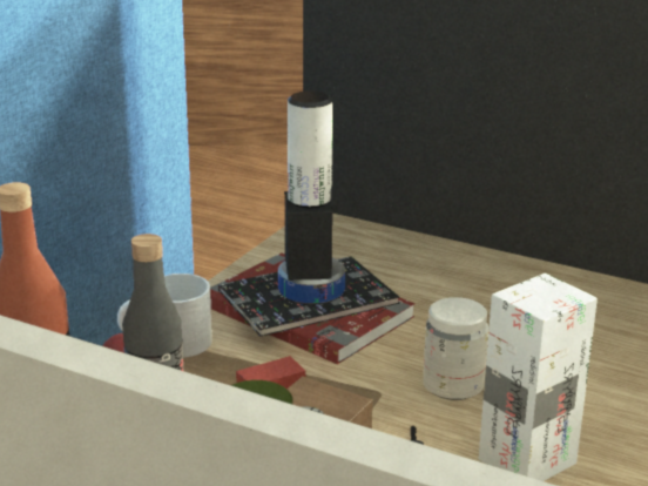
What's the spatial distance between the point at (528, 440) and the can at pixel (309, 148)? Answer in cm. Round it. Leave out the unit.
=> 45
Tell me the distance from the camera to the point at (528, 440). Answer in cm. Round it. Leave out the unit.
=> 115
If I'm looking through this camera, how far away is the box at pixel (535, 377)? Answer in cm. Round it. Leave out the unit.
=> 112
